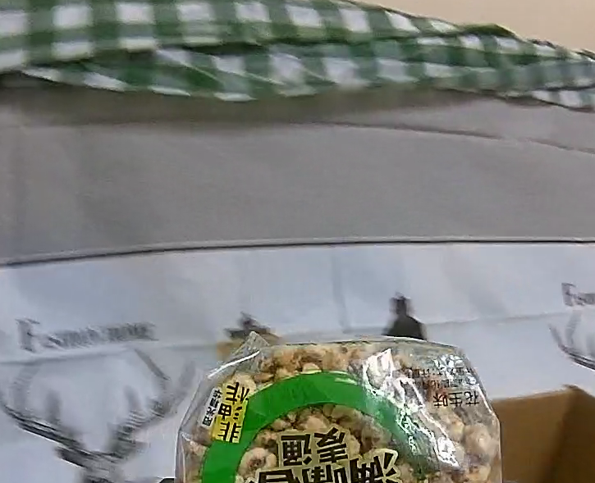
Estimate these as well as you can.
direct distance the surface at (401,91)–the surface at (275,18) (centimeters): 15.2
less depth (the surface at (283,391) vs the surface at (173,138)): surface at (283,391)
the surface at (469,289) distance from the surface at (283,391) (centimeters): 53.9
the surface at (275,18) camera distance (centimeters): 58.8
measured depth of the surface at (469,289) (centimeters): 63.3
measured depth of the surface at (75,462) (centimeters): 48.3
the surface at (343,362) vs the surface at (401,91) closest: surface at (343,362)
